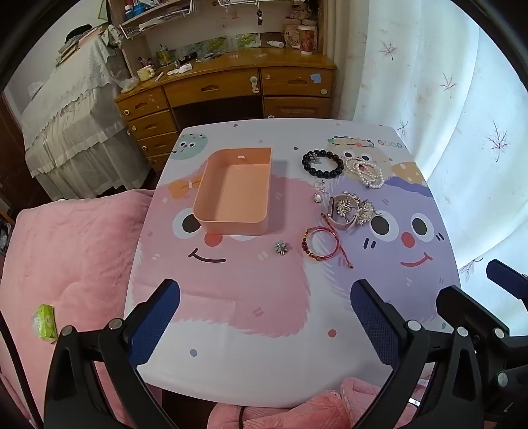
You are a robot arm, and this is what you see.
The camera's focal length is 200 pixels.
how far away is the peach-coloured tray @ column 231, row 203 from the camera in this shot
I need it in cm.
39.1 centimetres
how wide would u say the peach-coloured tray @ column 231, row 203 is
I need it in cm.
13.6 centimetres
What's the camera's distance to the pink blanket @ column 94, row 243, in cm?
52.4 centimetres
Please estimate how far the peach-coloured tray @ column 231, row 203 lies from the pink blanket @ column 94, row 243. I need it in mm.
552 millimetres
